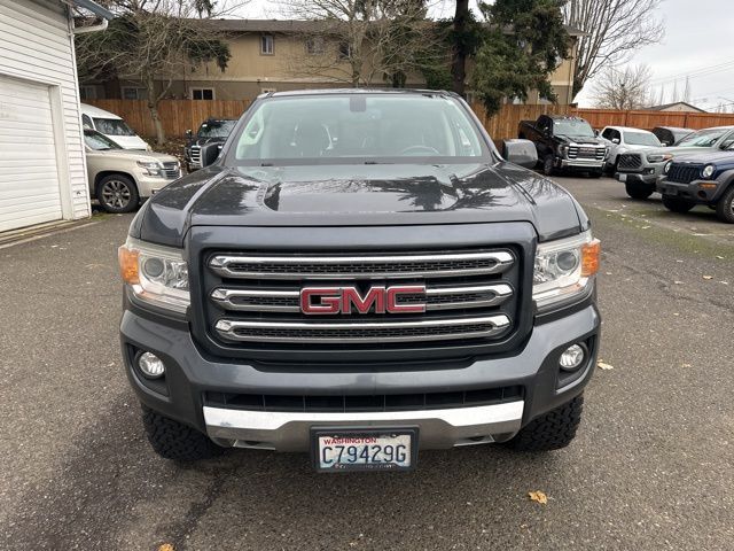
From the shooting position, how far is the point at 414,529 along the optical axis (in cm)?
240

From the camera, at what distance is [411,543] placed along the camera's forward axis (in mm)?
2322

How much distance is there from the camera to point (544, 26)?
2620 centimetres

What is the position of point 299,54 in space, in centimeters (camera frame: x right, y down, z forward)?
(-362, -1191, 3045)

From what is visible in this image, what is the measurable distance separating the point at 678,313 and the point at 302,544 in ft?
14.3

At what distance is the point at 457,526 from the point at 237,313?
131cm

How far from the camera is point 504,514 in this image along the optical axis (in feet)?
8.21

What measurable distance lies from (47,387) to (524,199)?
3.26 metres

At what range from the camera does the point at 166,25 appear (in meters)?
20.6

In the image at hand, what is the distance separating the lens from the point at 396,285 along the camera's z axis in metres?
2.05

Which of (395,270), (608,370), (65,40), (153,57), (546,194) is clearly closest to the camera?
(395,270)

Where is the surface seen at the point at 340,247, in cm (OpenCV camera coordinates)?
(-10, -10, 199)

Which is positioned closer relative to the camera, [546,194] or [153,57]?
[546,194]

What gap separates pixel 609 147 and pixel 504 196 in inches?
723

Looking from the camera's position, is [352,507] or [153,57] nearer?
[352,507]

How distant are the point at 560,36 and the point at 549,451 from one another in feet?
90.6

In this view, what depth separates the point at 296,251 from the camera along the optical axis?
78.8 inches

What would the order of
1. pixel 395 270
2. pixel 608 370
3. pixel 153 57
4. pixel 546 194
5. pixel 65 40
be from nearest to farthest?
pixel 395 270
pixel 546 194
pixel 608 370
pixel 65 40
pixel 153 57

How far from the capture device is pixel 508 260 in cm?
208

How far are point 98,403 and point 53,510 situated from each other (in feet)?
3.41

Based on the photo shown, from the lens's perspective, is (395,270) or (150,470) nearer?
(395,270)

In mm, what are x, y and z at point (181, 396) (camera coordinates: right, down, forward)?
(-705, 461, 2148)

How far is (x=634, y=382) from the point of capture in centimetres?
381
